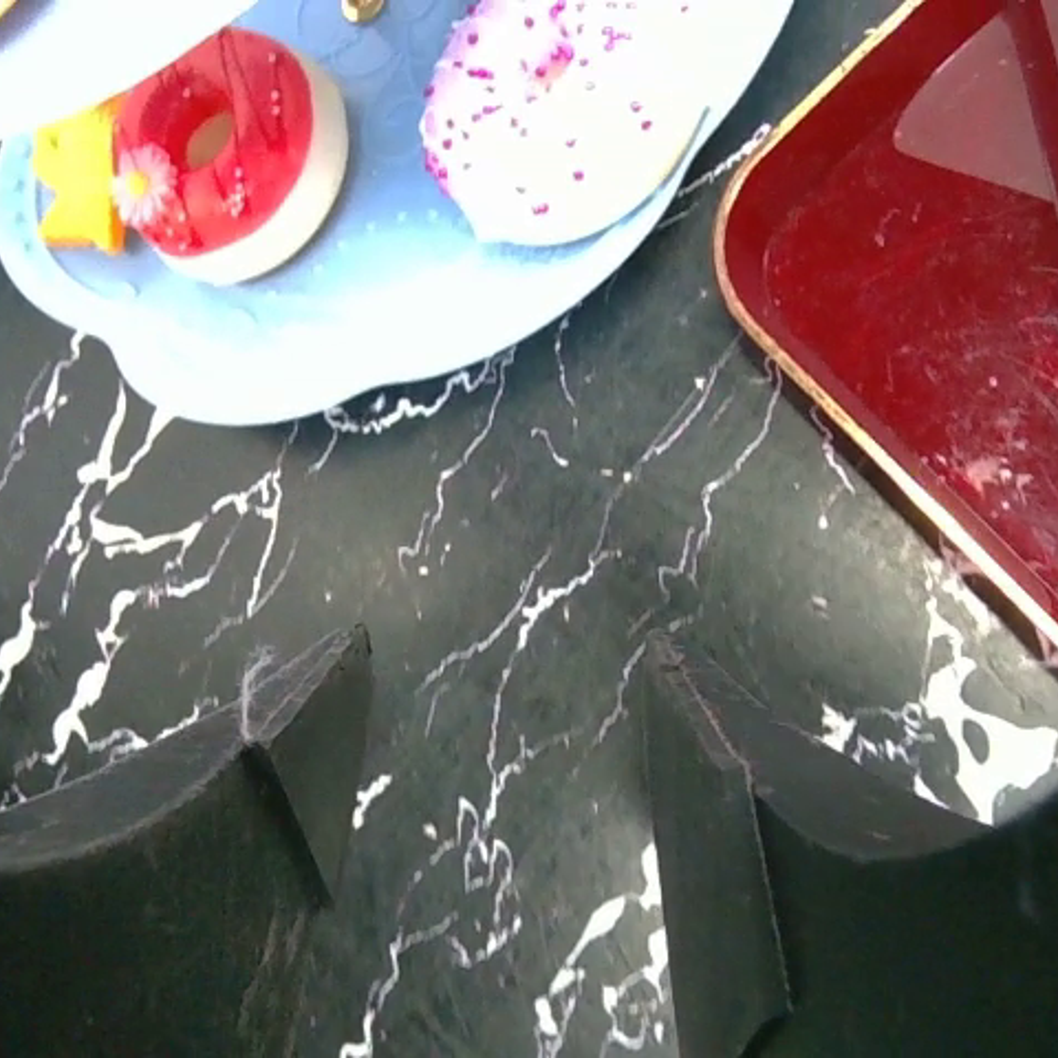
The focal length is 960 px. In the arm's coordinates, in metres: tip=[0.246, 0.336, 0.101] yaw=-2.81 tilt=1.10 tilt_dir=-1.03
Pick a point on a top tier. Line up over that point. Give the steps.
Top tier: at (25, 67)
Where the gripper would land: (648, 672)
Gap right in the picture ≈ -0.076 m
Gap up in the picture ≈ 0.102 m
Picture right, in the arm's axes = (cos(yaw), sin(yaw)) = (cos(-2.81), sin(-2.81)) = (-0.946, -0.326)
Picture up, in the arm's axes = (-sin(yaw), cos(yaw)) = (0.326, -0.946)
Move = gap right × picture right + gap up × picture up = -0.076 × (-0.946, -0.326) + 0.102 × (0.326, -0.946) = (0.105, -0.072) m
Goal = tip + move = (0.246, 0.336) + (0.105, -0.072) = (0.351, 0.264) m
Length of the move = √(0.105² + (-0.072)²) = 0.127 m
Lined up to begin with (within 0.02 m)? 0.127 ≥ 0.02, so no
